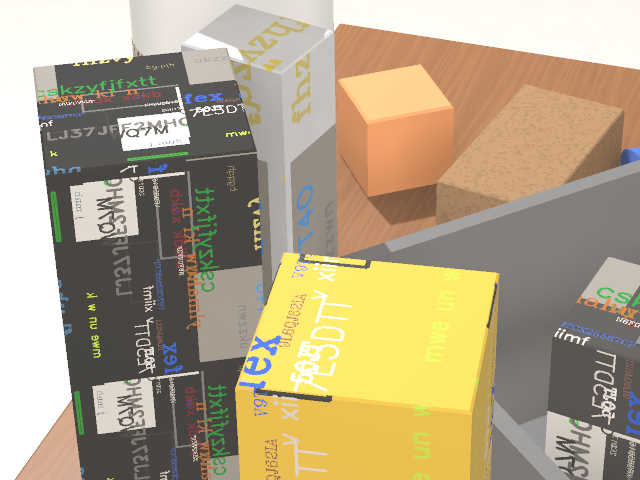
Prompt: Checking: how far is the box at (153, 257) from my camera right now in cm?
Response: 68.3

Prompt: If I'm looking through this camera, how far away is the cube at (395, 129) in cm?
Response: 97.8

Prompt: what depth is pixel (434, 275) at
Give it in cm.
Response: 59.9

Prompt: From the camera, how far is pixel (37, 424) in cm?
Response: 183.8

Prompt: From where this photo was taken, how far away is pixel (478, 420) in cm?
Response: 57.2

